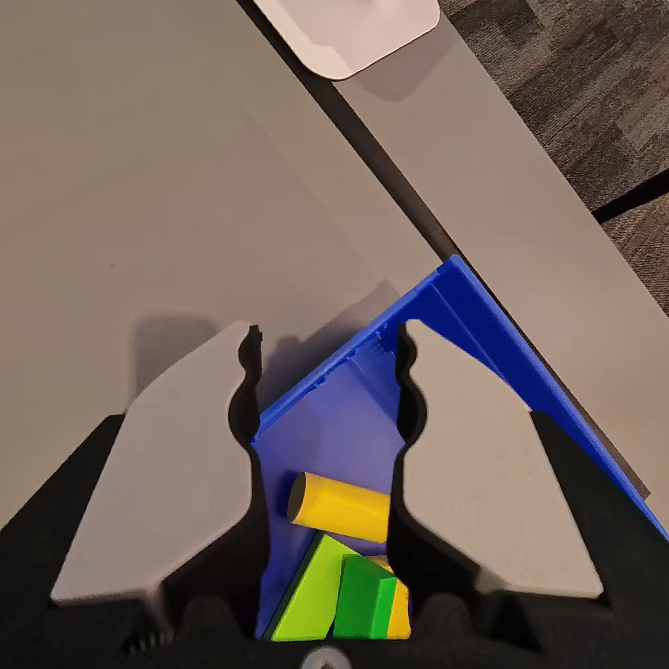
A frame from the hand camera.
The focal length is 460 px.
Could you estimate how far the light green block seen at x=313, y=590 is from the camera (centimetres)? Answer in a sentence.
The camera sees the light green block seen at x=313, y=590 at a depth of 26.4 centimetres.

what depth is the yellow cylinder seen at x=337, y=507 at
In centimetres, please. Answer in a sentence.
The z-distance from the camera to the yellow cylinder seen at x=337, y=507 is 26.6 centimetres.

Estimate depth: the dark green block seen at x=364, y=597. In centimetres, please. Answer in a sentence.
Along the camera's viewing axis, the dark green block seen at x=364, y=597 is 25.4 centimetres out.

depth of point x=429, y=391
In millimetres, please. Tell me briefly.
Point x=429, y=391 appears at a camera distance of 99 millimetres.

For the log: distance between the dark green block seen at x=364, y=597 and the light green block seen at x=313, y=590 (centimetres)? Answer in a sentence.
The dark green block seen at x=364, y=597 and the light green block seen at x=313, y=590 sit about 3.1 centimetres from each other.

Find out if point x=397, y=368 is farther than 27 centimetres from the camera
No.

